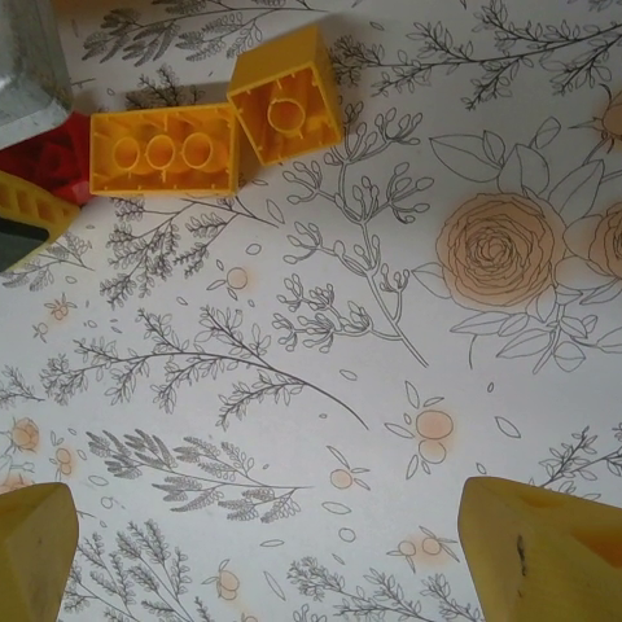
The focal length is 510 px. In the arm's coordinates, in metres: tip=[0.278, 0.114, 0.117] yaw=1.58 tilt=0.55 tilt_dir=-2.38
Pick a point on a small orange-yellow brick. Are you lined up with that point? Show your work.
Small orange-yellow brick: pixel (287, 110)
Where the gripper would land: (371, 391)
Gap right in the image ≈ -0.026 m
Gap up in the image ≈ 0.102 m
Image right, in the arm's axes = (cos(yaw), sin(yaw)) = (cos(1.58), sin(1.58)) = (-0.009, 1.000)
Image up, in the arm's axes = (-sin(yaw), cos(yaw)) = (-1.000, -0.009)
Move = gap right * image right + gap up * image up = -0.026 * (-0.009, 1.000) + 0.102 * (-1.000, -0.009) = (-0.102, -0.027) m
New position = tip + move = (0.278, 0.114) + (-0.102, -0.027) = (0.176, 0.087) m
Distance to move = sqrt((-0.102)^2 + (-0.027)^2) = 0.106 m
Lined up (within 0.02 m)? 0.106 >= 0.02, so no
